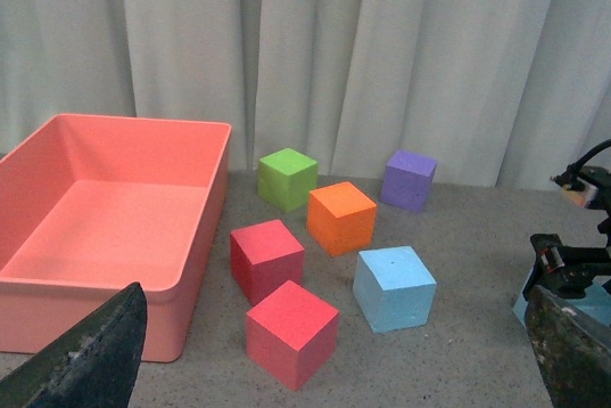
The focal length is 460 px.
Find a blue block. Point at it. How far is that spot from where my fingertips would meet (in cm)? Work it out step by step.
Where the fingertips would meet: pixel (336, 300), depth: about 10.2 cm
Blue block: pixel (394, 287), depth: about 43.2 cm
Forward = object depth - fingertip depth = 43.2 - 10.2 = 33.0 cm
Right of the fingertips: about 8.8 cm
Down from the fingertips: about 4.8 cm
Distance = sqrt(forward^2 + right^2 + down^2) = sqrt(33.0^2 + 8.8^2 + 4.8^2) = 34.5 cm
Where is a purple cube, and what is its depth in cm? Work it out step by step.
Location: (409, 170)
Edges: (400, 207), (414, 153)
Size in the image = sqrt((414 - 400)^2 + (207 - 153)^2) = 56 px
Real size: about 8.0 cm
Depth = focal length * real size / size in the image = 460 * 8.0 / 56 = 65.7 cm
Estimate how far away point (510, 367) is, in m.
0.434
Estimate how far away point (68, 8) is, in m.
0.609
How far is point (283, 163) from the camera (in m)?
0.630
